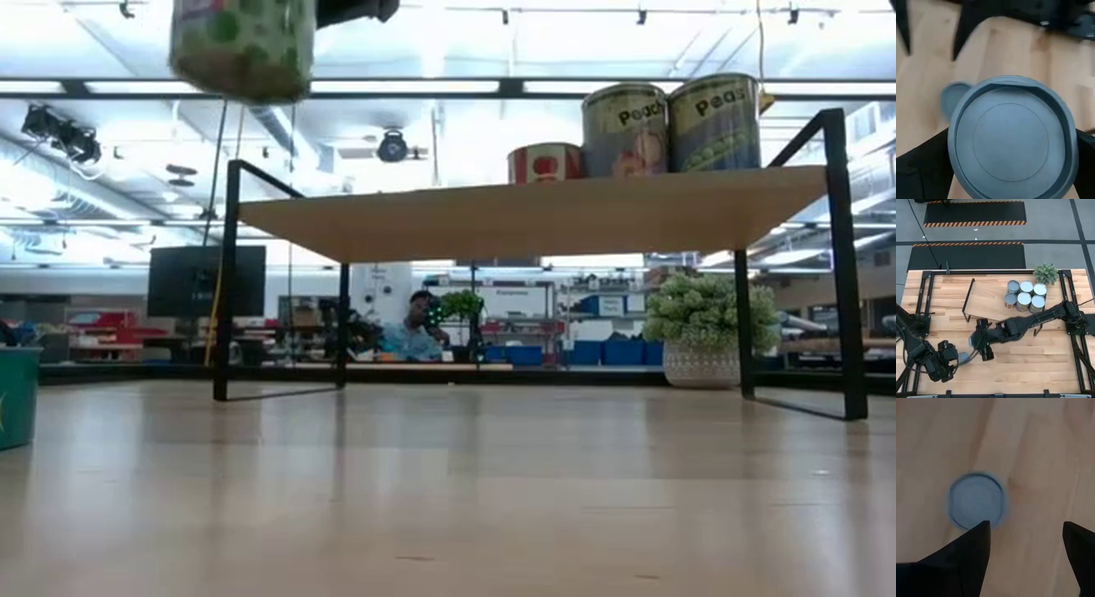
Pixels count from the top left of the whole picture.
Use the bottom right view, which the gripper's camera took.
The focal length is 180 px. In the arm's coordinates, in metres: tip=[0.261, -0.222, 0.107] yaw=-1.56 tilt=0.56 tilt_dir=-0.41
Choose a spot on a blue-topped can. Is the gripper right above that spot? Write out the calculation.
Blue-topped can: pixel (976, 501)
Spot straight below the gripper: (998, 529)
Error right in the picture ~ -0.028 m
Error up in the picture ~ 0.029 m
Picture right, in the arm's axes = (cos(yaw), sin(yaw)) = (cos(-1.56), sin(-1.56)) = (0.011, -1.000)
Picture up, in the arm's axes = (-sin(yaw), cos(yaw)) = (1.000, 0.011)
Move = error right * picture right + error up * picture up = -0.028 * (0.011, -1.000) + 0.029 * (1.000, 0.011) = (0.029, 0.028) m
Target = tip + move = (0.261, -0.222) + (0.029, 0.028) = (0.290, -0.194) m
Distance to move = sqrt(0.029**2 + 0.028**2) = 0.040 m
Lined up (within 0.02 m)? 0.040 >= 0.02, so no
